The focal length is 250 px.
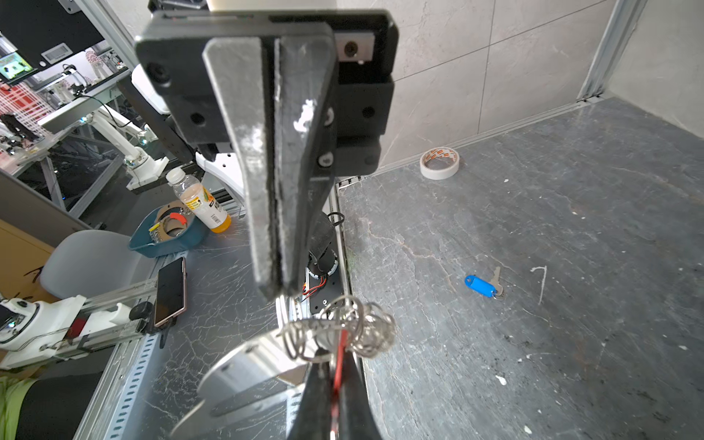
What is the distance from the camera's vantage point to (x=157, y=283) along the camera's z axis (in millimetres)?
639

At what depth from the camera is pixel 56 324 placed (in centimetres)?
63.0

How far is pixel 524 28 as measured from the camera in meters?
0.559

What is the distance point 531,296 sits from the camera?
1.296 ft

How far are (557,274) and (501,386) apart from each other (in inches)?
7.80

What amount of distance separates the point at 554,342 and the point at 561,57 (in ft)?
2.121

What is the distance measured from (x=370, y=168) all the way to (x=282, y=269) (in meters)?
0.087

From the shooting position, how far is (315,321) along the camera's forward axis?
3.60 inches

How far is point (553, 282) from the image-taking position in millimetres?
398

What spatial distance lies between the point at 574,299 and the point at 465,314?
0.157 meters

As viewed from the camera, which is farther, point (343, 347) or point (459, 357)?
point (459, 357)

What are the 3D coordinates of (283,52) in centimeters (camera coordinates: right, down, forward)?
(-1.7, -5.1, 8.1)

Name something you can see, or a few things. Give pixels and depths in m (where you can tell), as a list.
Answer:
- keyring (343,327)
- silver key (496,277): 0.427 m
- red key (334,389): 0.074 m
- tape roll (439,163): 0.631 m

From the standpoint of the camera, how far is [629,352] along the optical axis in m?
0.324

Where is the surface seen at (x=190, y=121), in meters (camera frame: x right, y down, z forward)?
(-0.066, -0.042, 0.112)

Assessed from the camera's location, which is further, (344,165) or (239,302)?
(239,302)

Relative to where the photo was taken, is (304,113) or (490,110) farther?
(490,110)

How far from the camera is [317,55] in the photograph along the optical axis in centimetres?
8.1
